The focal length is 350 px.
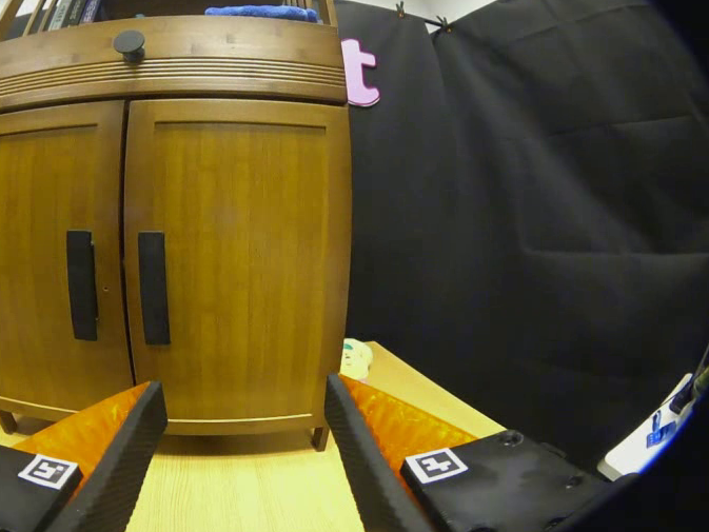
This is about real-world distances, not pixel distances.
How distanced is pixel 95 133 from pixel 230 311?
29.0 cm

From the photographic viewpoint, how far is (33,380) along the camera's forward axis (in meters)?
0.29

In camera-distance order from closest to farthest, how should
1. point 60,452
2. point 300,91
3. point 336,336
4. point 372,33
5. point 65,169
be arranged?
point 60,452, point 65,169, point 300,91, point 336,336, point 372,33

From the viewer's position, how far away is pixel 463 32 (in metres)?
0.97

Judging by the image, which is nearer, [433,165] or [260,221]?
[260,221]

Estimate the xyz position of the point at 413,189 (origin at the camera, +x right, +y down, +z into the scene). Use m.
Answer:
(0.201, -0.270, 1.069)

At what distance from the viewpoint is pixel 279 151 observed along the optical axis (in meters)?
0.36

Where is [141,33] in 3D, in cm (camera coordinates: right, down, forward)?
(-23.6, -33.6, 26.7)

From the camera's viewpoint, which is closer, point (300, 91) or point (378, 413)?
point (378, 413)

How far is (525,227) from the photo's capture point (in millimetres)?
895

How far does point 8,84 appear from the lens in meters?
0.20

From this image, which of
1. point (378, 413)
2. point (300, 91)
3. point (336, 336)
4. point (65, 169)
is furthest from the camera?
point (336, 336)

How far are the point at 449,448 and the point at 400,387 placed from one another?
731 millimetres

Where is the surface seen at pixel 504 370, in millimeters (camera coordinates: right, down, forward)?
(475, 348, 916)

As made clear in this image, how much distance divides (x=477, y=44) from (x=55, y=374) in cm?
152.2

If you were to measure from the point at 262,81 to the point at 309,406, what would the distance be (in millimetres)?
496

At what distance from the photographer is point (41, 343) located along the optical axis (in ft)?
0.94

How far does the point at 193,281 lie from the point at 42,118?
0.987 ft

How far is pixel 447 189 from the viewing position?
1.09m

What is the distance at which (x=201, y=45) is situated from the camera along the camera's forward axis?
302mm

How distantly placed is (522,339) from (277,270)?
0.81m

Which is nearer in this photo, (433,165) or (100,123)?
(100,123)

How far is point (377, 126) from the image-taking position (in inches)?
40.14
